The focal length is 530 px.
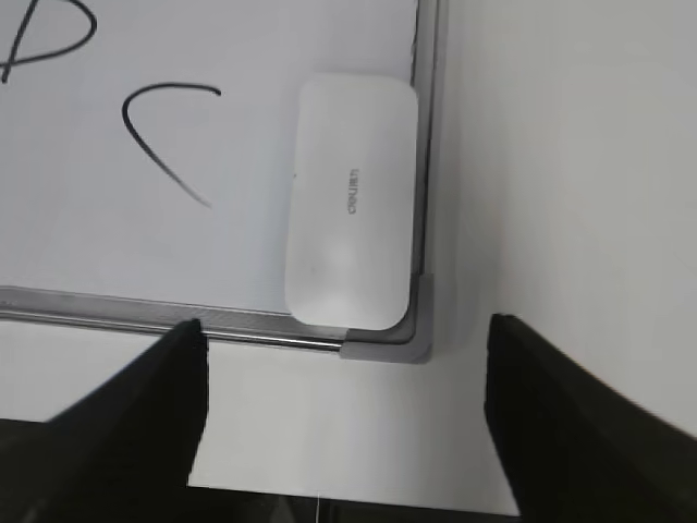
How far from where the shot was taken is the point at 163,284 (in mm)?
290

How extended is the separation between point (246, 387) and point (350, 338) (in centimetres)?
6.1

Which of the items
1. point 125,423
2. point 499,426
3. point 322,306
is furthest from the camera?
point 322,306

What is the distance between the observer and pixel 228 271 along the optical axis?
0.29 m

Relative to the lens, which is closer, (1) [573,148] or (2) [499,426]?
(2) [499,426]

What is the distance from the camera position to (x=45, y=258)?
0.966 ft

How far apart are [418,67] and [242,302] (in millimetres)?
167

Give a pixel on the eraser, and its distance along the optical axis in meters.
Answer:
(352, 201), 0.279 meters

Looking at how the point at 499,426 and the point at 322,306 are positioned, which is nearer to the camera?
the point at 499,426

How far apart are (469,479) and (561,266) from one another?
0.12 m

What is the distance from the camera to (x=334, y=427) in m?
0.28

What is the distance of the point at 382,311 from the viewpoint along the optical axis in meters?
0.27

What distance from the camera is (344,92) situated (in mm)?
297

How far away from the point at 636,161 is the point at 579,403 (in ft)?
0.86

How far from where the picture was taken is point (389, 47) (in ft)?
1.03

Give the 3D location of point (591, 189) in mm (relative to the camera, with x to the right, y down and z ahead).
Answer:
(134, -29, 299)

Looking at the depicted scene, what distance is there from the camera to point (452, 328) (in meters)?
0.29

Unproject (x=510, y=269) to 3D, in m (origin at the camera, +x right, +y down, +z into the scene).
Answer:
(0.087, 0.015, 0.291)
